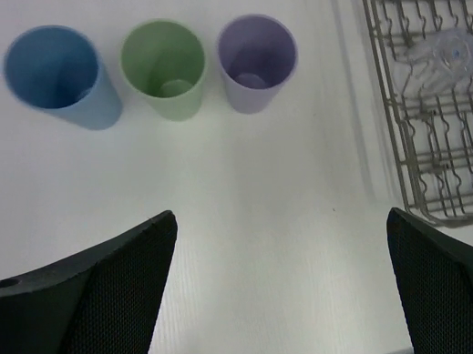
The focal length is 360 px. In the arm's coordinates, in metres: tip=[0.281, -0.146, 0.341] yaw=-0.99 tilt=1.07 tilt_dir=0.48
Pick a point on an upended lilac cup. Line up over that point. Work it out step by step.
Upended lilac cup: pixel (255, 45)
Going straight down, the gripper lands at: (236, 230)
Offset right in the image ~ 0.014 m
Offset up in the image ~ 0.214 m
Image right, in the arm's axes = (cos(yaw), sin(yaw)) = (cos(-0.99), sin(-0.99)) = (0.549, -0.836)
Image up, in the arm's axes = (-sin(yaw), cos(yaw)) = (0.836, 0.549)
Move = offset right * image right + offset up * image up = 0.014 * (0.549, -0.836) + 0.214 * (0.836, 0.549) = (0.187, 0.106) m
New position = tip + move = (0.281, -0.146) + (0.187, 0.106) = (0.468, -0.040) m
Length of the move = sqrt(0.187**2 + 0.106**2) = 0.215 m
Lined up before the move (within 0.02 m)? 0.215 >= 0.02, so no
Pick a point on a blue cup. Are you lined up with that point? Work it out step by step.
Blue cup: pixel (55, 71)
Going straight down, the gripper lands at: (236, 230)
Offset right in the image ~ -0.209 m
Offset up in the image ~ 0.174 m
Image right, in the arm's axes = (cos(yaw), sin(yaw)) = (cos(-0.99), sin(-0.99)) = (0.549, -0.836)
Image up, in the arm's axes = (-sin(yaw), cos(yaw)) = (0.836, 0.549)
Move = offset right * image right + offset up * image up = -0.209 * (0.549, -0.836) + 0.174 * (0.836, 0.549) = (0.031, 0.270) m
New position = tip + move = (0.281, -0.146) + (0.031, 0.270) = (0.312, 0.124) m
Length of the move = sqrt(0.031**2 + 0.270**2) = 0.272 m
Lined up (within 0.02 m)? 0.272 >= 0.02, so no
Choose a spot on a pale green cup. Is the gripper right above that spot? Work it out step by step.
Pale green cup: pixel (162, 61)
Going straight down, the gripper lands at: (236, 230)
Offset right in the image ~ -0.094 m
Offset up in the image ~ 0.197 m
Image right, in the arm's axes = (cos(yaw), sin(yaw)) = (cos(-0.99), sin(-0.99)) = (0.549, -0.836)
Image up, in the arm's axes = (-sin(yaw), cos(yaw)) = (0.836, 0.549)
Move = offset right * image right + offset up * image up = -0.094 * (0.549, -0.836) + 0.197 * (0.836, 0.549) = (0.113, 0.187) m
New position = tip + move = (0.281, -0.146) + (0.113, 0.187) = (0.394, 0.041) m
Length of the move = sqrt(0.113**2 + 0.187**2) = 0.218 m
Lined up (within 0.02 m)? 0.218 >= 0.02, so no
